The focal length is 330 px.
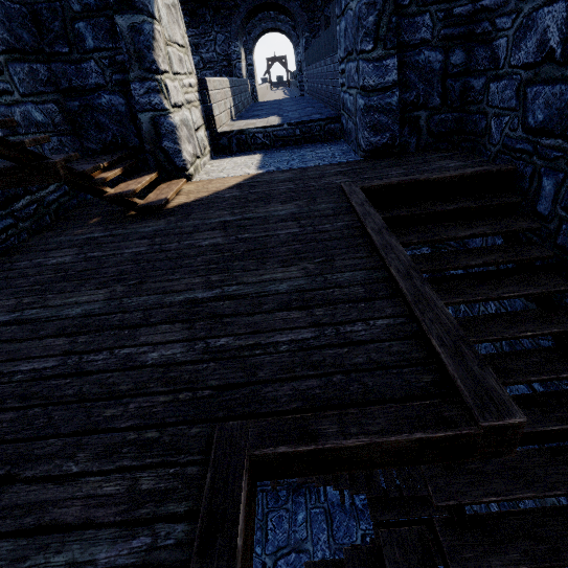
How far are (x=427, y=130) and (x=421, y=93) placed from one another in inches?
21.7

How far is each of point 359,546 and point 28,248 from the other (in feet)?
14.2

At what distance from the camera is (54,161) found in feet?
10.1

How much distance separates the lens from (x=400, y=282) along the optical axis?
211 centimetres

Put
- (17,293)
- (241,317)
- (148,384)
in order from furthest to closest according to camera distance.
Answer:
(17,293) → (241,317) → (148,384)

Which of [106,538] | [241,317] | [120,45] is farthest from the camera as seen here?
[120,45]

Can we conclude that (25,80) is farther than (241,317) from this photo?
Yes

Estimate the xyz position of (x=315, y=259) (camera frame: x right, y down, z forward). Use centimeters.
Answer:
(25, -20, 264)

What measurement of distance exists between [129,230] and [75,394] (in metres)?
2.42

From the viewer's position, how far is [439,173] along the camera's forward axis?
3944 mm

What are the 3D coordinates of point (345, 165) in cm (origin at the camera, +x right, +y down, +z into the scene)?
(96, -183, 503)

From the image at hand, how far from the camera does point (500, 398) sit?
1346 mm

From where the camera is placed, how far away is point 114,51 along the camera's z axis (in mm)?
4523

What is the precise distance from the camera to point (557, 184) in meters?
3.41

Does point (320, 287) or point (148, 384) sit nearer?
point (148, 384)

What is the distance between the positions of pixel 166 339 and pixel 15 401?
77cm

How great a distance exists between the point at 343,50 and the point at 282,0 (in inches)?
425

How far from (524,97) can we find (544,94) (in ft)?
1.06

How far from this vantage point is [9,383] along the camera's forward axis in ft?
6.31

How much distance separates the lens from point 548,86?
10.8 ft

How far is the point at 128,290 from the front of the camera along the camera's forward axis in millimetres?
2632

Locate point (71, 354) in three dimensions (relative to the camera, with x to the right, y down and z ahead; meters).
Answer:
(-1.27, 0.41, 2.06)

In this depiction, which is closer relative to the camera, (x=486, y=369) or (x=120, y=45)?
(x=486, y=369)
